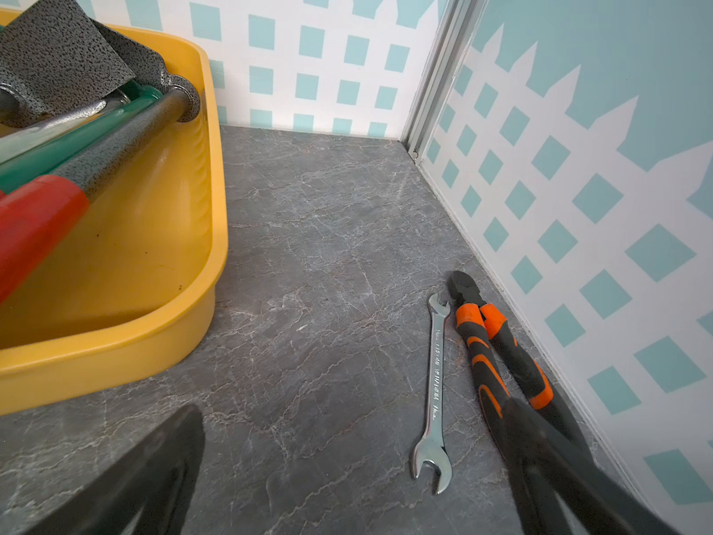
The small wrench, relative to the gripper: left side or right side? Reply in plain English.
Looks like right.

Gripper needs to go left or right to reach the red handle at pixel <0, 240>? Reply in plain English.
Going by the photo, left.

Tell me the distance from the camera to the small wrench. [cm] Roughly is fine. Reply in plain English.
I'd say 18 cm.

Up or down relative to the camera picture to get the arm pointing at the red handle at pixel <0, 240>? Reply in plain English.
Nudge it up.

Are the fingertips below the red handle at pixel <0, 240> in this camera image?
Yes.

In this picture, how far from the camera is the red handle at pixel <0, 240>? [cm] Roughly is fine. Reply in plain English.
Roughly 12 cm from the viewpoint.

